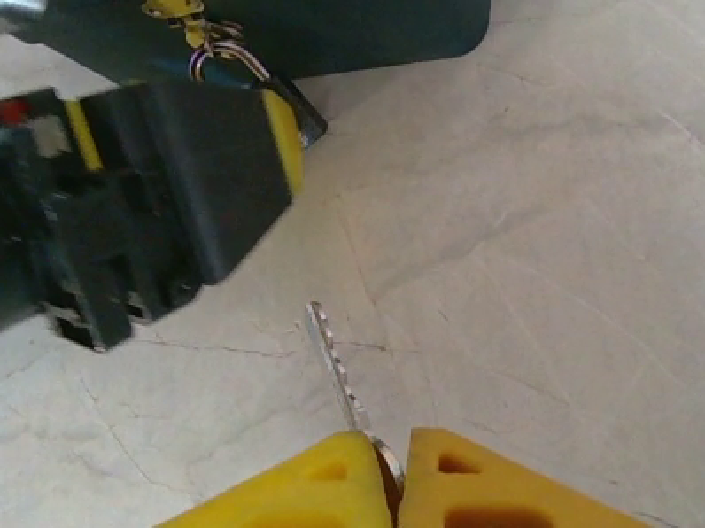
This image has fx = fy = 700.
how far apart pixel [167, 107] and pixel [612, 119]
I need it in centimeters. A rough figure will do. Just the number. 13
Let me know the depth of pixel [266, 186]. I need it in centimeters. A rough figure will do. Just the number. 21
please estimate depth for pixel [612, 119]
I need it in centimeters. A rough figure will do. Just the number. 21
